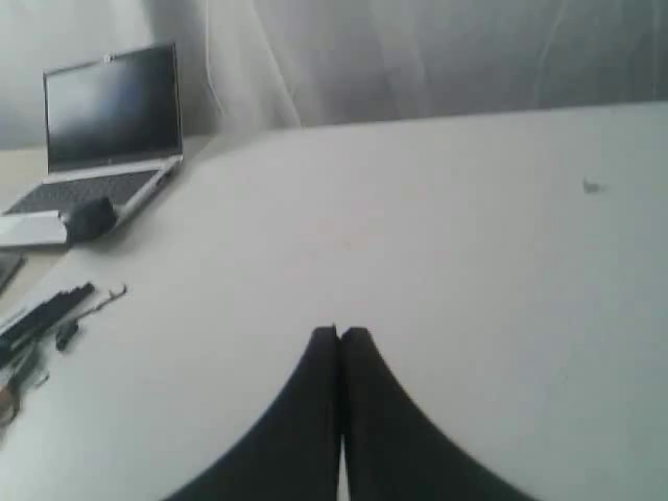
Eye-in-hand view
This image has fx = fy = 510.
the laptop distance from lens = 35 inches
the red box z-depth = Not in view
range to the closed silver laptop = No closed silver laptop in this image
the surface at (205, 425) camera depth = 17 inches
